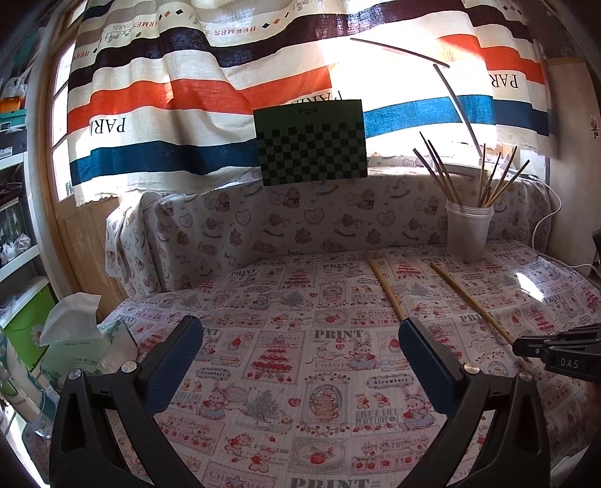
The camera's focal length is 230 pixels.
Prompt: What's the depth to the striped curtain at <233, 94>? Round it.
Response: 35 centimeters.

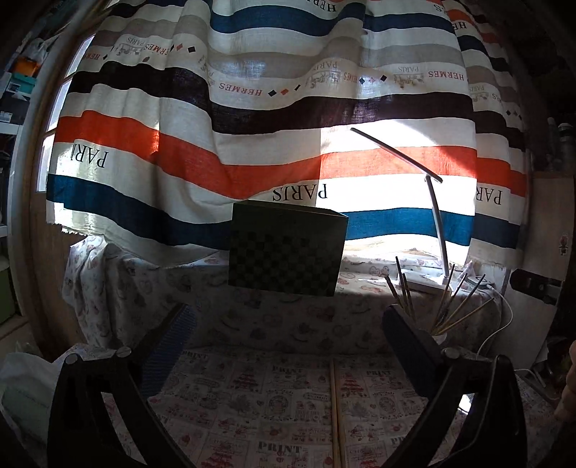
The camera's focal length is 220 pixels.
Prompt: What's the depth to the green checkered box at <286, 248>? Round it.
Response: 33 centimeters.

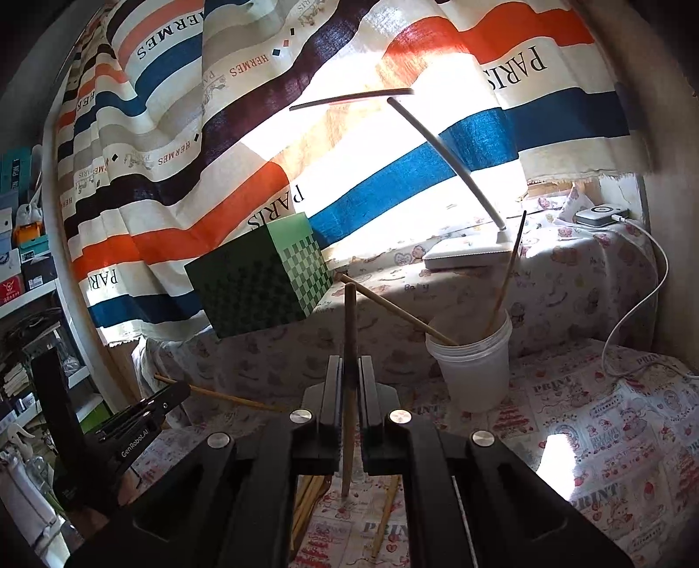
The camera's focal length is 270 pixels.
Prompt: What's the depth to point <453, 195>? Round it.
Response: 36 centimeters.

